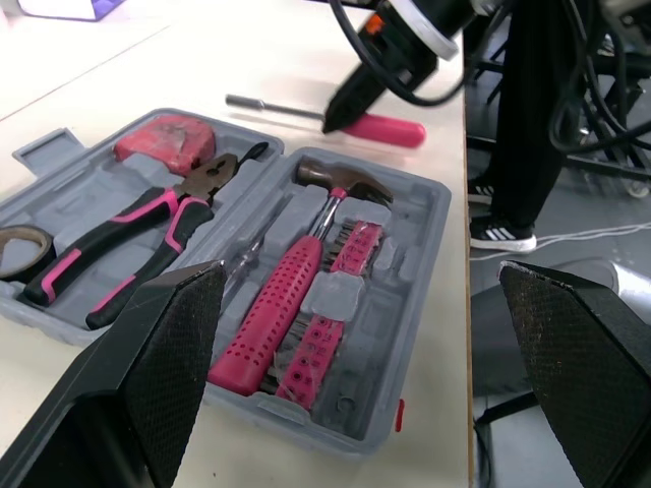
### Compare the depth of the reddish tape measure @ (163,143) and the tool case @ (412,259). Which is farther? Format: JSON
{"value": "reddish tape measure"}

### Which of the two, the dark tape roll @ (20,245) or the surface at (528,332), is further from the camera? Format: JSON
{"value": "dark tape roll @ (20,245)"}

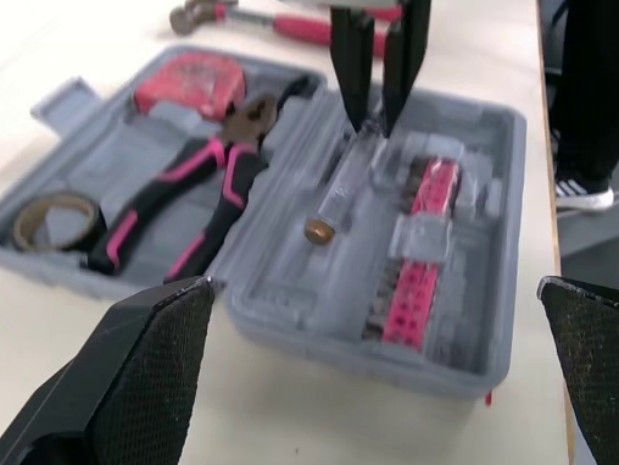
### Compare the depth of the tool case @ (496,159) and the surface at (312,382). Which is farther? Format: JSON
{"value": "tool case @ (496,159)"}

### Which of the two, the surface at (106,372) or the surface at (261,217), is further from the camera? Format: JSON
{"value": "surface at (261,217)"}

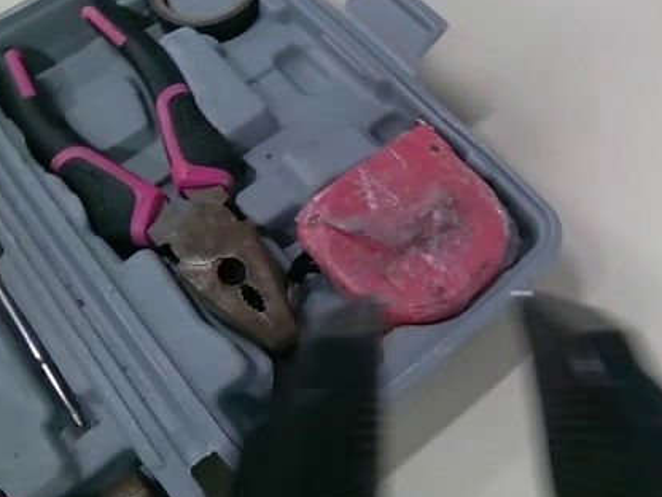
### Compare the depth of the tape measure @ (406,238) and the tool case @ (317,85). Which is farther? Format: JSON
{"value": "tool case"}

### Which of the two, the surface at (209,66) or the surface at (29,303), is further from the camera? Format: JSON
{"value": "surface at (209,66)"}

